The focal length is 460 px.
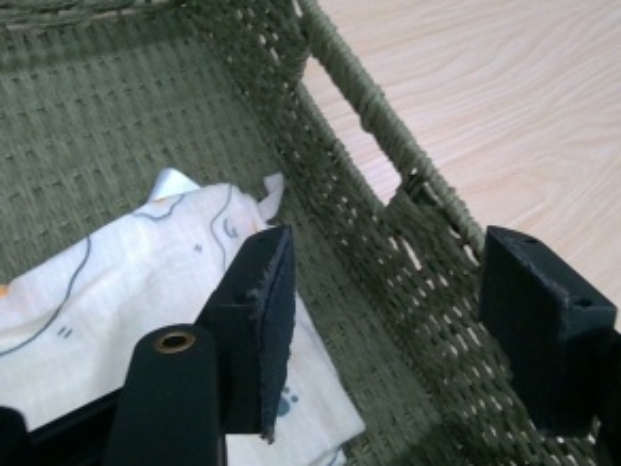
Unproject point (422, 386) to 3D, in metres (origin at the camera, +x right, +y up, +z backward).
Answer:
(0.060, -0.082, -0.243)

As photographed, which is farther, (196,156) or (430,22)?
(430,22)

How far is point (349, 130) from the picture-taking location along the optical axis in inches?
12.71

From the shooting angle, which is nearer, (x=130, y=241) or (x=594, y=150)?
(x=130, y=241)

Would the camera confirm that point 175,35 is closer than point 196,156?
No

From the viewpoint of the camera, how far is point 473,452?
22.2cm

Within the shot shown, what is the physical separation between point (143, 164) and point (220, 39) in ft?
0.325

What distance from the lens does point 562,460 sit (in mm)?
166

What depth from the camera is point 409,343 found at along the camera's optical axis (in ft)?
0.777

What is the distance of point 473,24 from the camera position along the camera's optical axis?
40.9cm

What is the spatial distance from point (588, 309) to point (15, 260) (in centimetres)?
25.3

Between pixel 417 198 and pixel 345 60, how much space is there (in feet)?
0.206

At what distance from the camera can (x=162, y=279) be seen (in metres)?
0.226

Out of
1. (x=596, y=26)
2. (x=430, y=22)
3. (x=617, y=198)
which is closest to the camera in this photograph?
(x=617, y=198)

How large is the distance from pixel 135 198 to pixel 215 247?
0.060 metres

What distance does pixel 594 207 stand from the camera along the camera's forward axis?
33.7 cm

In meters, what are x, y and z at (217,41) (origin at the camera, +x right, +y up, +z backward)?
(-0.060, 0.126, -0.308)

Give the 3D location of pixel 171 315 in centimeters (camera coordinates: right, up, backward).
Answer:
(-6.4, -3.9, -21.9)

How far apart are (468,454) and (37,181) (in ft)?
0.881

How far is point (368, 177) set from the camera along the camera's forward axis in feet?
1.009

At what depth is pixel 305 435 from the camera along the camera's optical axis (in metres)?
0.207

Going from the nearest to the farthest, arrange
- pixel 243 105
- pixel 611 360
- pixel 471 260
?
pixel 611 360
pixel 471 260
pixel 243 105

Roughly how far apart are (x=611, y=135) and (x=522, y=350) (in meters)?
0.389
